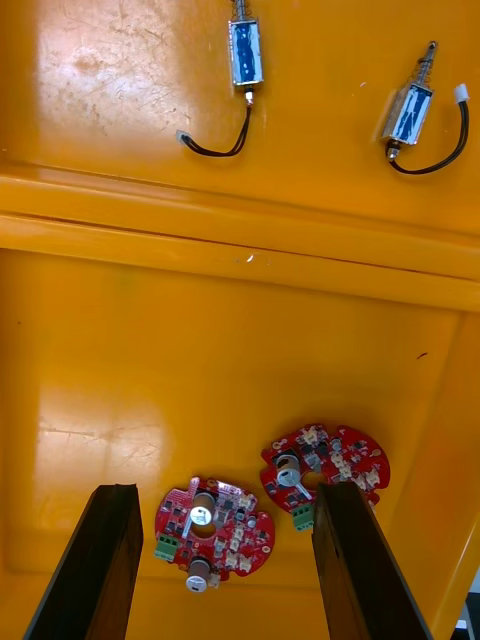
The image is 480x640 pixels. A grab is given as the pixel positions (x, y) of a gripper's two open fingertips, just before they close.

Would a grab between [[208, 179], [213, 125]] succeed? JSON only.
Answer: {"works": true}

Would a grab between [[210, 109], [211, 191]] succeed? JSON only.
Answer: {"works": true}

